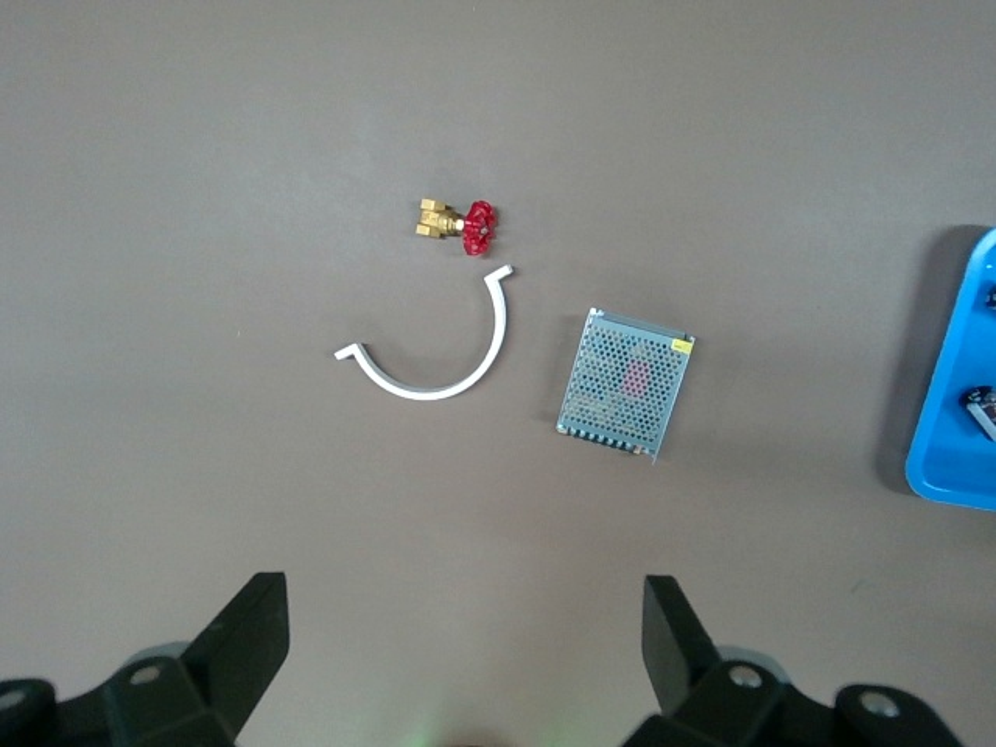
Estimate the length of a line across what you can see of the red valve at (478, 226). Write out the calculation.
Physical size ≈ 5.0 cm
Endpoints: (469, 254), (486, 203)
Size in pixels = √((486 − 469)² + (254 − 203)²) = 54 px
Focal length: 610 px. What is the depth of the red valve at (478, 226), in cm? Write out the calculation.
Depth = focal length × physical size ÷ size in pixels = 610 × 5.0 ÷ 54 = 56.5 cm
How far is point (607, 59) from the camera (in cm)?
55.7
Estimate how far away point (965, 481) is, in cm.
58.9
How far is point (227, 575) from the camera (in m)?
0.697
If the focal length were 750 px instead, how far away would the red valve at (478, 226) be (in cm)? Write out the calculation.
Depth = focal length × physical size ÷ size in pixels = 750 × 5.0 ÷ 54 = 69.4 cm
